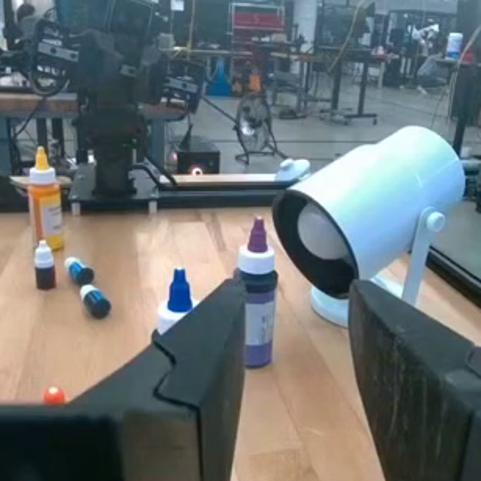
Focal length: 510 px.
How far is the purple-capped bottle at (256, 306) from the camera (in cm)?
40.0
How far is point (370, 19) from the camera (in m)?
4.080
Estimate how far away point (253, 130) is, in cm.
377.0
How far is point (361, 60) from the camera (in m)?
4.168
